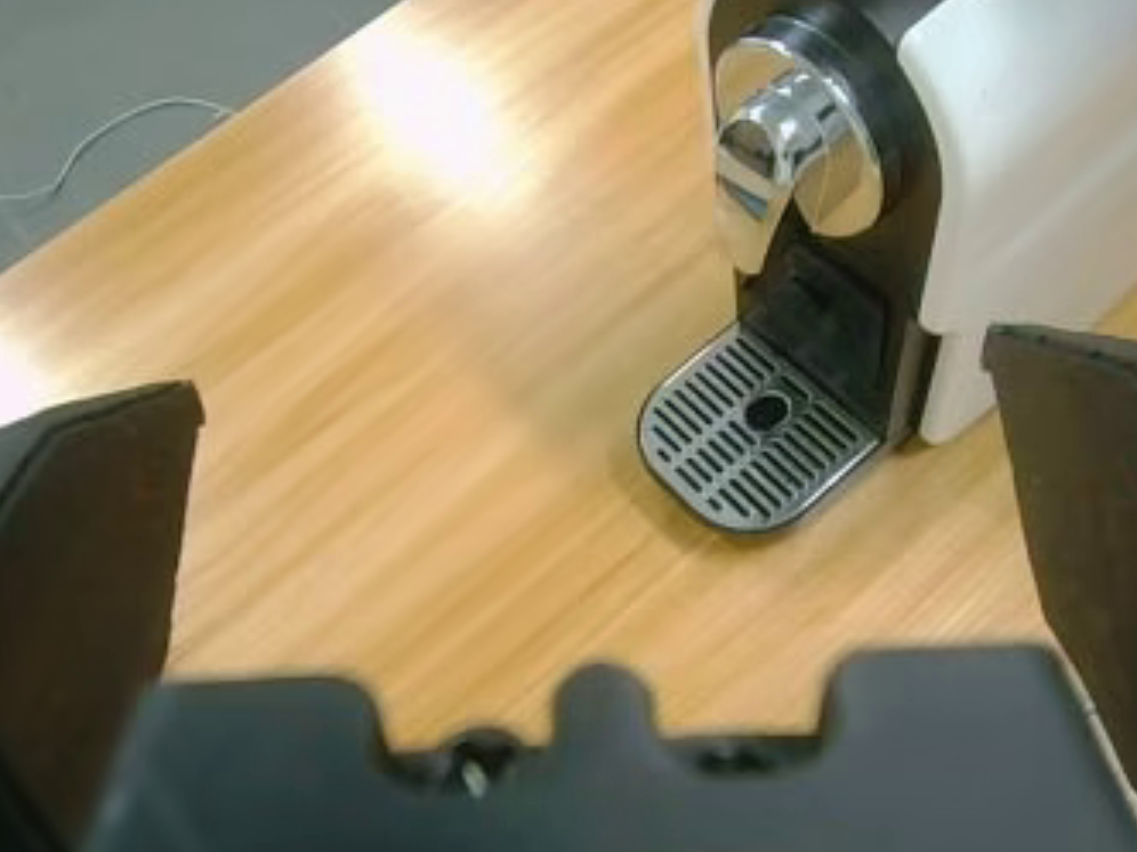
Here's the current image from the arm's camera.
(1) open gripper how much for the drip tray at (x=738, y=432)?
1: 79 millimetres
2: 19 millimetres
3: 163 millimetres
4: 38 millimetres
Solution: 1: 79 millimetres
(2) Say the depth of the drip tray at (x=738, y=432).
1: 3691 millimetres
2: 861 millimetres
3: 1783 millimetres
4: 416 millimetres
Solution: 4: 416 millimetres
(3) How far does the drip tray at (x=738, y=432) sit from the white coffee machine at (x=998, y=63)?
1: 68 millimetres
2: 317 millimetres
3: 114 millimetres
4: 190 millimetres
Solution: 4: 190 millimetres
(4) What distance separates the white coffee machine at (x=998, y=63) from the camera?
1: 169 millimetres
2: 253 millimetres
Solution: 2: 253 millimetres
